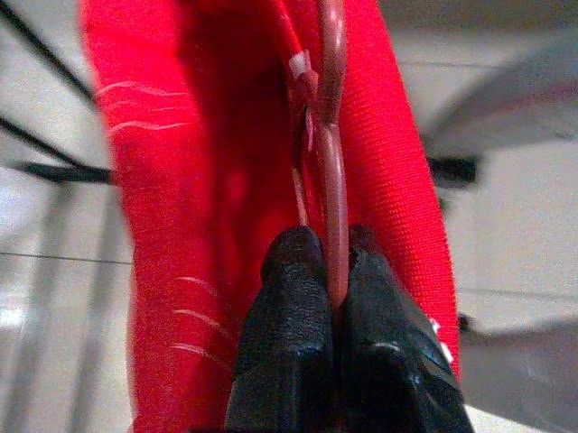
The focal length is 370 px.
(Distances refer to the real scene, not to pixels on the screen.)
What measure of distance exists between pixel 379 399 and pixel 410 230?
4.9 cm

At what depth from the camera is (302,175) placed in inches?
5.19

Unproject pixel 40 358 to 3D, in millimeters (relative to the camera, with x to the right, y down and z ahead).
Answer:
(-517, 284, 746)

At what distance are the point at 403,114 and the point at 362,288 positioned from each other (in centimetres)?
5.7

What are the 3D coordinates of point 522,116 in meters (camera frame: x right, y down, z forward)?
(0.233, -0.105, 0.362)

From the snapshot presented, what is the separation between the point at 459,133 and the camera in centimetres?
45.4

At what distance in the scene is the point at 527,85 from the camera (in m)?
0.347

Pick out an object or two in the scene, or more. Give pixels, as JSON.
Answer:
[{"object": "thin red plastic hanger", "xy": [334, 172]}]

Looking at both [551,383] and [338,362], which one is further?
[551,383]

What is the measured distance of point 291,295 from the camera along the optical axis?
64mm

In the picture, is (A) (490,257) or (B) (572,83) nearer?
(B) (572,83)

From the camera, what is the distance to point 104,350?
0.741 metres

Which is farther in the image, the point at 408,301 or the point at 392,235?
the point at 392,235

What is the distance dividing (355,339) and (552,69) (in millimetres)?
387

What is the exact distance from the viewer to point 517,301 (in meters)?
0.758

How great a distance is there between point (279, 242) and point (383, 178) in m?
0.036

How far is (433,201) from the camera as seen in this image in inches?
3.88

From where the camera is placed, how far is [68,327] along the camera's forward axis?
29.70 inches
